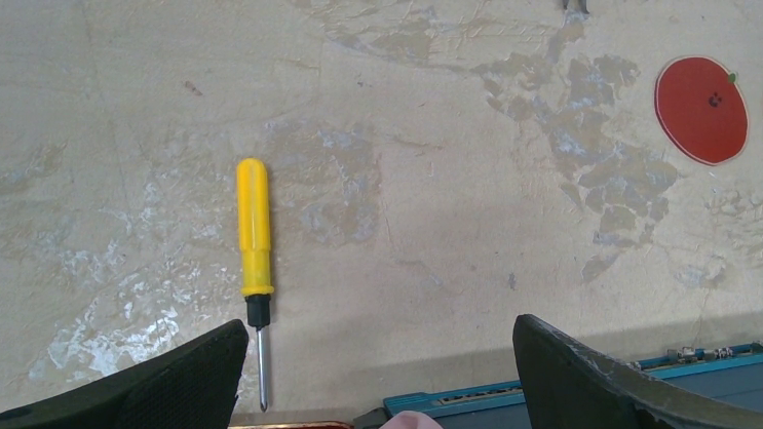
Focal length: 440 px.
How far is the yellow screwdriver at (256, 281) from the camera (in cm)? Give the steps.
True size ≈ 14.8 cm
Edge pixels: (252, 158), (262, 410)
Size in the image = sqrt((262 - 252)^2 + (410 - 158)^2) = 252 px
Depth = focal length * true size / size in the image = 440 * 14.8 / 252 = 25.8 cm
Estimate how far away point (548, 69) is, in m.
0.320
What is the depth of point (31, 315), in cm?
24.3
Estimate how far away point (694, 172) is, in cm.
33.3
